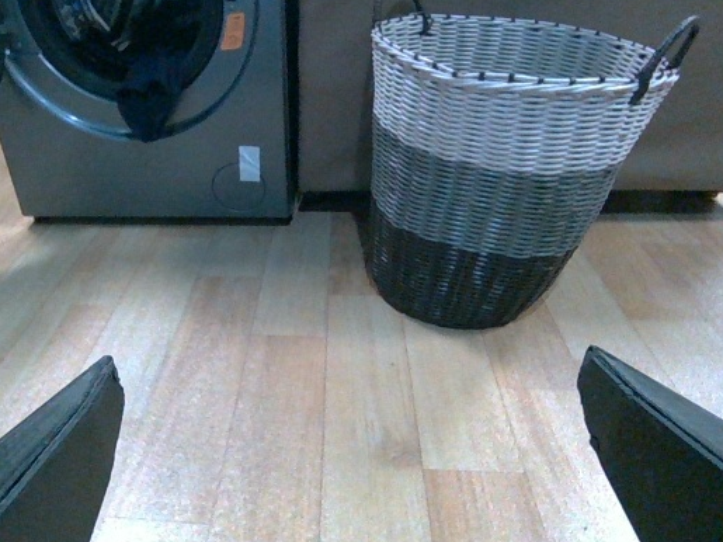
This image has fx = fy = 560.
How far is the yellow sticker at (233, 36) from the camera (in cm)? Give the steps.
Real size ≈ 6.2 cm
Endpoints: (233, 13), (233, 49)
Size in pixels = 49 − 13 = 36 px
Distance from the camera = focal length × real size / size in pixels = 560 × 6.2 / 36 = 96.4 cm
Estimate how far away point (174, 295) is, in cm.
104.3
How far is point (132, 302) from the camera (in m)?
1.029
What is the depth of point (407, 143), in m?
0.818
